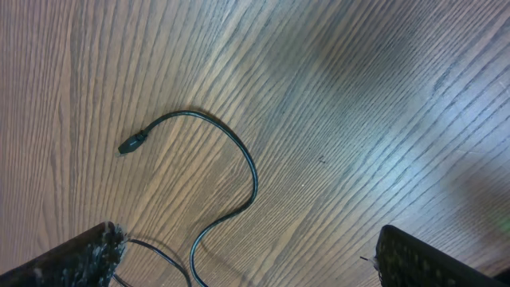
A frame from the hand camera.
Give the distance from the end effector fingertips to the black plug.
=> About 22.4 centimeters
